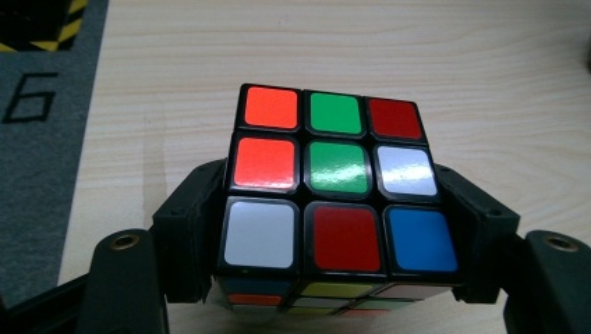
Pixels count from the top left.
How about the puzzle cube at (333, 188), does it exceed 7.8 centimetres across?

no

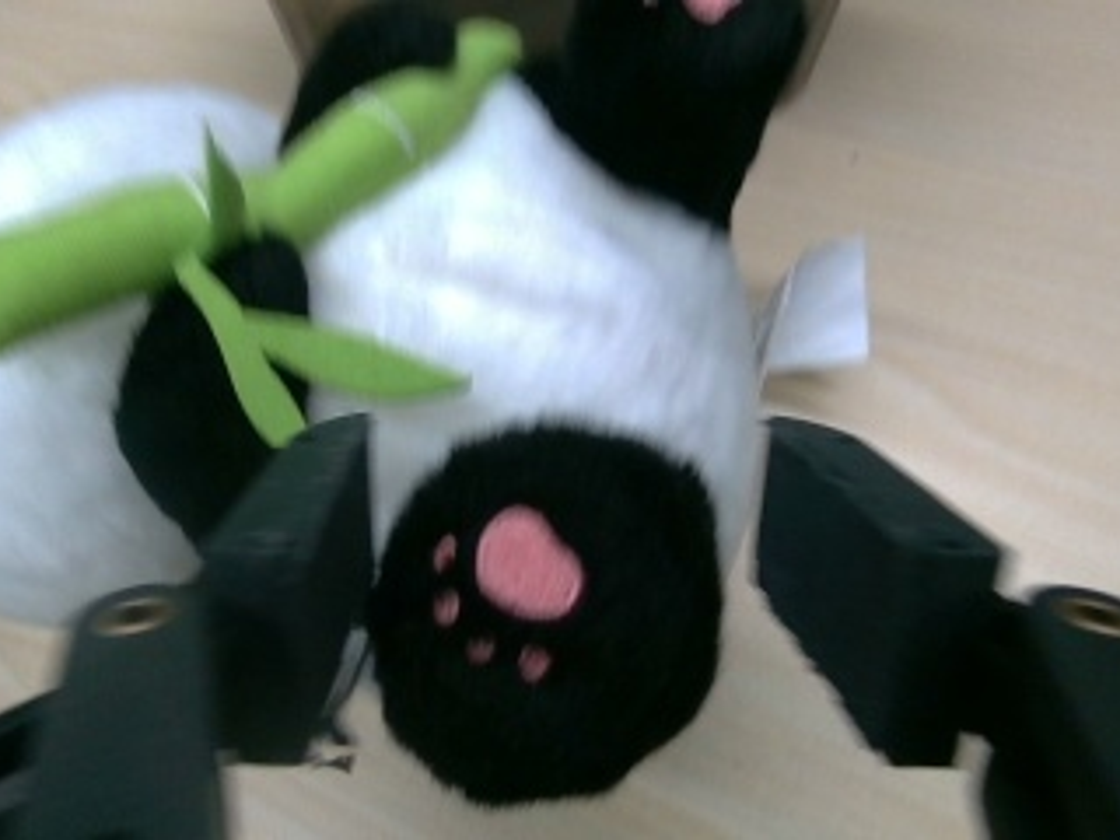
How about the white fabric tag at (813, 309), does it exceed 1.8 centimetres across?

yes

